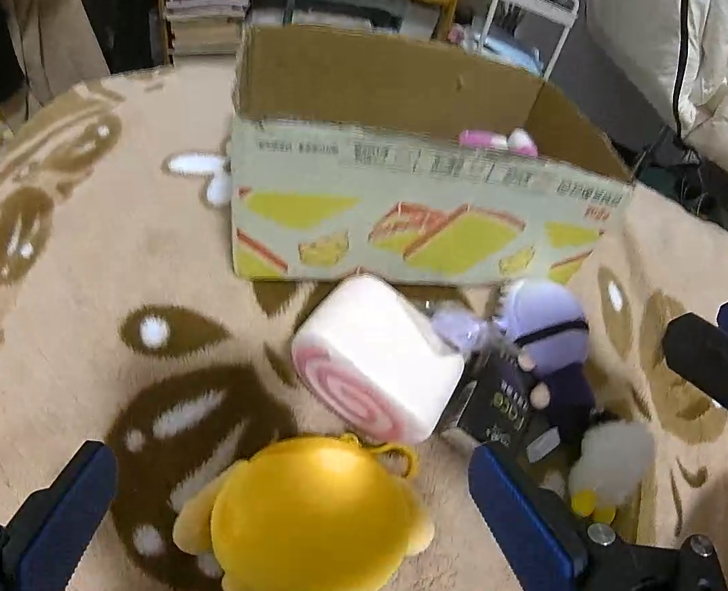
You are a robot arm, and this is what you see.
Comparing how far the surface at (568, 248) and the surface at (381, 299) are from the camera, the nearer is the surface at (381, 299).
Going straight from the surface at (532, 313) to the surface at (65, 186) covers thirty-five centimetres.
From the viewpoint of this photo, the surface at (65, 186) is twenty-seven centimetres away.
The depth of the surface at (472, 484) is eleven centimetres.
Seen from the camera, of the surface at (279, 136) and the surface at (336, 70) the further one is the surface at (336, 70).
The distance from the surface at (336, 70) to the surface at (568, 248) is twenty centimetres.
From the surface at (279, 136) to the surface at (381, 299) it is nine centimetres.
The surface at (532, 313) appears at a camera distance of twenty-four centimetres.
